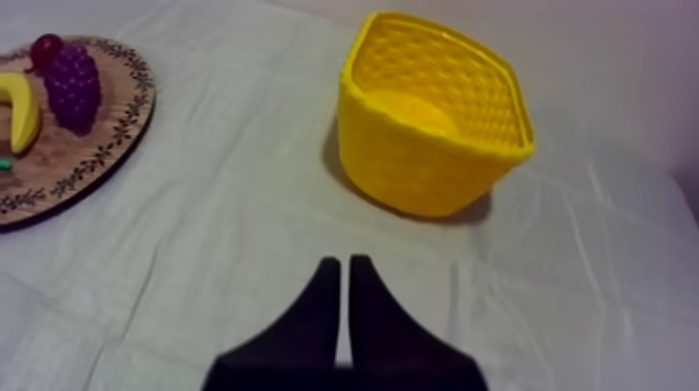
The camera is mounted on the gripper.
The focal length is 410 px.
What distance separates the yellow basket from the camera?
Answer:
48.7 centimetres
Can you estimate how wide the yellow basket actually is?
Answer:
15.6 centimetres
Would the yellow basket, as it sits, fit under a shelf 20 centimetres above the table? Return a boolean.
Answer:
True
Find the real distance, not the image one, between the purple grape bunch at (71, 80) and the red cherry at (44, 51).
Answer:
10.2 centimetres
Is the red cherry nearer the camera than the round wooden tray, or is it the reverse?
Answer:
The round wooden tray
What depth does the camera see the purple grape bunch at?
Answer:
31.2 centimetres
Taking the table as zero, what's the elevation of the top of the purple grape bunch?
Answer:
4.9 centimetres
